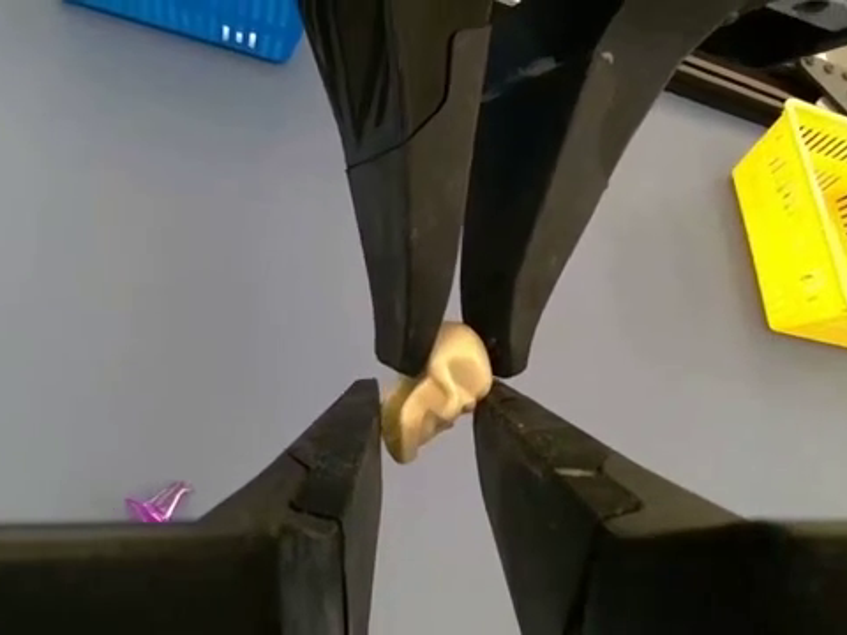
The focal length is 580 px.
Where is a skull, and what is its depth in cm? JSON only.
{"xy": [436, 395], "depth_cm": 9.3}
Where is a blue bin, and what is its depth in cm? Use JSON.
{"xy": [253, 27], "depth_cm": 30.1}
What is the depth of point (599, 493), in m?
0.064
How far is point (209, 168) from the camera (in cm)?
28.4
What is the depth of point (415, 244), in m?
0.086
